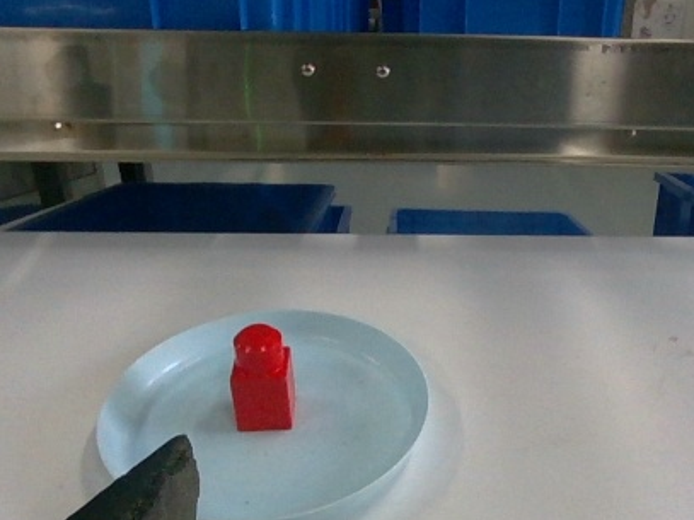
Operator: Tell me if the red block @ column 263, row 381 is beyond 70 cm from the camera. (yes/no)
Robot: No.
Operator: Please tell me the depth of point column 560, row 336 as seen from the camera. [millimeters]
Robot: Around 471 mm.
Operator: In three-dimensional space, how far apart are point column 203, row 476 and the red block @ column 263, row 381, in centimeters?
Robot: Around 5.8 cm.
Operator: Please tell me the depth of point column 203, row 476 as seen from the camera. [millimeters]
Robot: Around 361 mm.
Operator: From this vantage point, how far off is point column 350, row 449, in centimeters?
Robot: Around 37.3 cm.
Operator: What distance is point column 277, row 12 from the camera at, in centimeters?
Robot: Around 53.4 cm.
